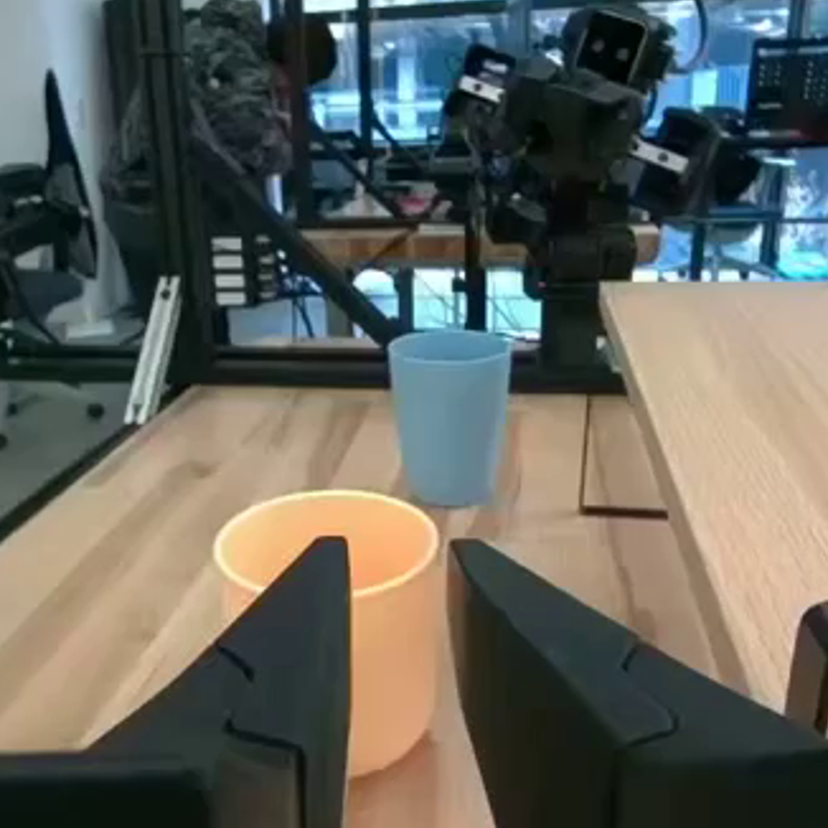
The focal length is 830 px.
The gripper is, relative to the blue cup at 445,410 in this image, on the left.
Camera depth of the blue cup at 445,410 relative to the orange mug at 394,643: farther.
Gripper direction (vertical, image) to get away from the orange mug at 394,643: up.
